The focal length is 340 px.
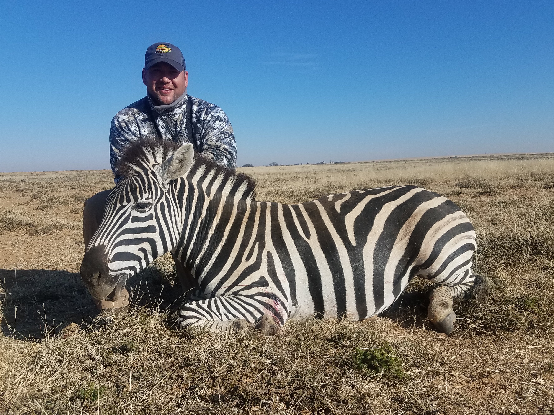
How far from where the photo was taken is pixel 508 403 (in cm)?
209

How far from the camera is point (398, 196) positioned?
350 cm

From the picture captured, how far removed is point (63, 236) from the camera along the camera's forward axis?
8132 mm

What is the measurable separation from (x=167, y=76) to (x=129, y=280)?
2.82 meters

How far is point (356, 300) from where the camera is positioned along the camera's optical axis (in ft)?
10.3

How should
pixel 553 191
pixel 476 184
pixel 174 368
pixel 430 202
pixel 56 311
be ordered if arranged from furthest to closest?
pixel 476 184 > pixel 553 191 > pixel 56 311 > pixel 430 202 > pixel 174 368

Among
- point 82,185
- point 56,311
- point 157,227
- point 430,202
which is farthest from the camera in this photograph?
point 82,185

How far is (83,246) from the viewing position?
23.7ft

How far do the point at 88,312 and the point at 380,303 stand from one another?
10.7 feet

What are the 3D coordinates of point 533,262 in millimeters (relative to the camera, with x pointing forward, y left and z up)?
(4419, -3495, -750)

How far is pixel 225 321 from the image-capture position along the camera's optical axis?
283 cm

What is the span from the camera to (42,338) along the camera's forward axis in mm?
3233

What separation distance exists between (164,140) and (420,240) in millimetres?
2644

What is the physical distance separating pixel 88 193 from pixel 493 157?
76065mm

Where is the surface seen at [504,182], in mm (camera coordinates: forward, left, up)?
(14678, -10190, 1107)

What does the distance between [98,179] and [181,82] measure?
109ft

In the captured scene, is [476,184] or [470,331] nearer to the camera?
[470,331]

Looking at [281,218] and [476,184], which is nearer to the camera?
[281,218]

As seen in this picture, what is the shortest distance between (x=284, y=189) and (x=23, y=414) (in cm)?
1526

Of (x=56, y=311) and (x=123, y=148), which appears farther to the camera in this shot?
(x=56, y=311)

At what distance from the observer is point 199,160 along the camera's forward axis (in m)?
3.26

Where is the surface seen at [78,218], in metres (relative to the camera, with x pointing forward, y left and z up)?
(10.72, 6.18, -0.36)

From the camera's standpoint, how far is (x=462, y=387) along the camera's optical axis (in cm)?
227
